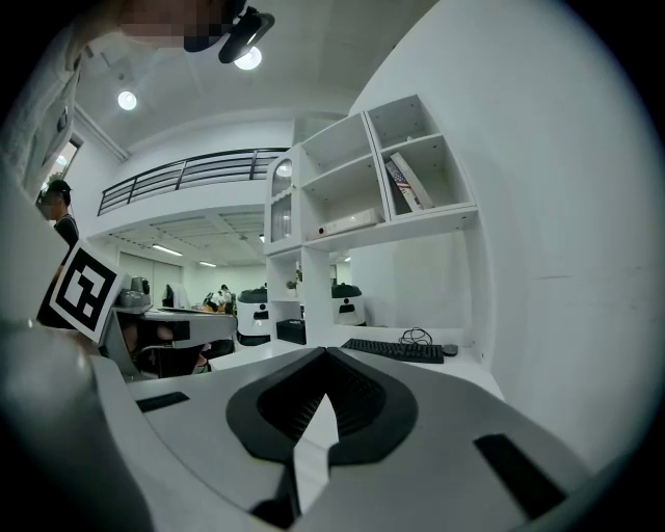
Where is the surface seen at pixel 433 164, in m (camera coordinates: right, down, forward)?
(0.489, -0.481, 0.565)

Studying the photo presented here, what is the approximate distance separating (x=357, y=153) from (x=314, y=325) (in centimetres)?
103.7

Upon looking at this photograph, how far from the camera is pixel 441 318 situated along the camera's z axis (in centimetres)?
79.8

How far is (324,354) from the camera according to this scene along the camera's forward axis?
0.325ft

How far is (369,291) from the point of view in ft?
5.36

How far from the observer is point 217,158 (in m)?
2.31

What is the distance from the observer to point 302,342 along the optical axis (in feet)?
2.45

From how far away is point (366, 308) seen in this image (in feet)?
5.58

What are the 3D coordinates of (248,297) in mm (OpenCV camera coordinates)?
(-709, 262, 1314)

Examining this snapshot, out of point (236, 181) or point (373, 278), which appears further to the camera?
point (236, 181)

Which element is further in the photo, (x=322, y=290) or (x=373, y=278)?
(x=373, y=278)

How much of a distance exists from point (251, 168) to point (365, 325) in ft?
10.22

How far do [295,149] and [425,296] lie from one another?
1.23 meters

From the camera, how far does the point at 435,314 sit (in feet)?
2.74

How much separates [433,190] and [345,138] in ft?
1.89

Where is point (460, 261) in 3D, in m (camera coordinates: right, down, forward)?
(0.689, -0.038, 0.671)

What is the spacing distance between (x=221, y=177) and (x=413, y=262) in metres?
3.29

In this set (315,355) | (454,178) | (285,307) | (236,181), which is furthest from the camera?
(236,181)

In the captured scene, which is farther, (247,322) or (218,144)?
(218,144)

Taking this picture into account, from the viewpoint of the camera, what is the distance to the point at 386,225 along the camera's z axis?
1.724ft

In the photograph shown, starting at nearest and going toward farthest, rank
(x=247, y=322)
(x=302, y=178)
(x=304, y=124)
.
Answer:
(x=302, y=178), (x=247, y=322), (x=304, y=124)

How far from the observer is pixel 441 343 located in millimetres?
575

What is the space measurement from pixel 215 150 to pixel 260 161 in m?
1.13
